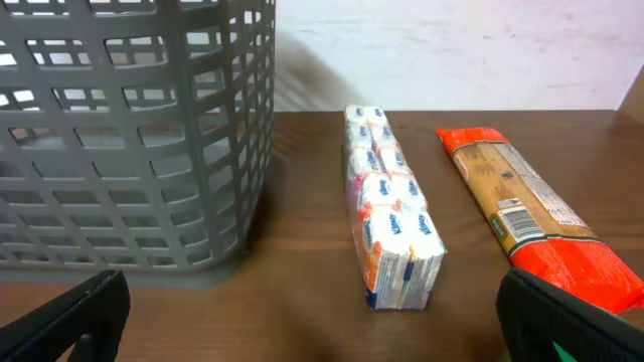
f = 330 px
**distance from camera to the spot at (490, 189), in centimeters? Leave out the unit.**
37.2

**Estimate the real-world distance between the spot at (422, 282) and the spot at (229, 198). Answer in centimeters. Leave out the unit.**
16.4

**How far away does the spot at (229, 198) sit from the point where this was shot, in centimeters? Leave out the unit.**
26.3

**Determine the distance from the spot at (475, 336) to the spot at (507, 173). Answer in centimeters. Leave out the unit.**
21.1

